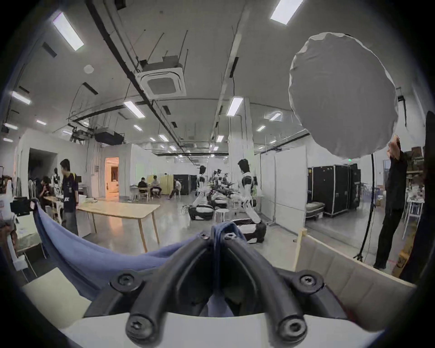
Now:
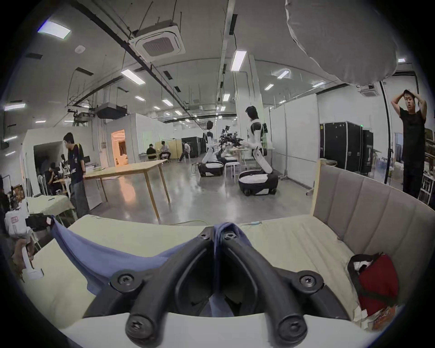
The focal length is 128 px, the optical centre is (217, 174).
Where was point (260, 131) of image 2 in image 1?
[251, 185]
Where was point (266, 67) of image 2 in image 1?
[259, 110]
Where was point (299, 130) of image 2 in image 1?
[288, 180]
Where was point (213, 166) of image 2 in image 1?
[203, 211]
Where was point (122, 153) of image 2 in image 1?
[113, 179]
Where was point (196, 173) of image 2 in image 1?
[186, 215]
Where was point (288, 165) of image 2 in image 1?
[276, 212]
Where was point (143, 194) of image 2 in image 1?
[132, 232]
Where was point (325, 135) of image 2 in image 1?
[313, 178]
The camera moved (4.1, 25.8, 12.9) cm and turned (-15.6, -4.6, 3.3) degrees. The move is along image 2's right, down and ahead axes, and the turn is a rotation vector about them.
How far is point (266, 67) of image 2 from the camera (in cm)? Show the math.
In image 1: (259, 110)
Lens distortion: too large to triangulate
Depth ≈ 489.0 cm
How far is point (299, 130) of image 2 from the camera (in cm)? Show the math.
In image 1: (288, 180)
Lens distortion: too large to triangulate
Depth ≈ 215.3 cm
